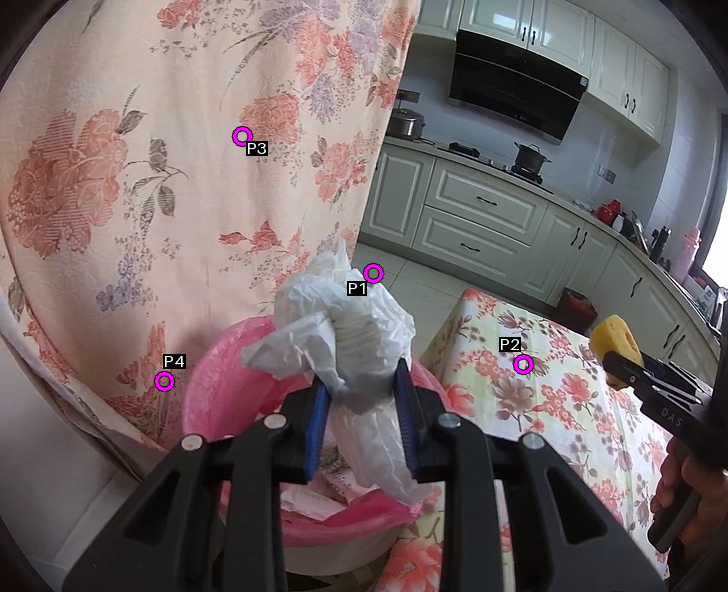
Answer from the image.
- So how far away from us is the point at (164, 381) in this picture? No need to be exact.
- ~223 mm
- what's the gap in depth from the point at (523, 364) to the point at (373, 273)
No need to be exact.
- ~1318 mm
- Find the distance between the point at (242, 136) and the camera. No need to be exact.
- ~244 mm
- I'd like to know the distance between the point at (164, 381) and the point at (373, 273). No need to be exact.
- ~1555 mm
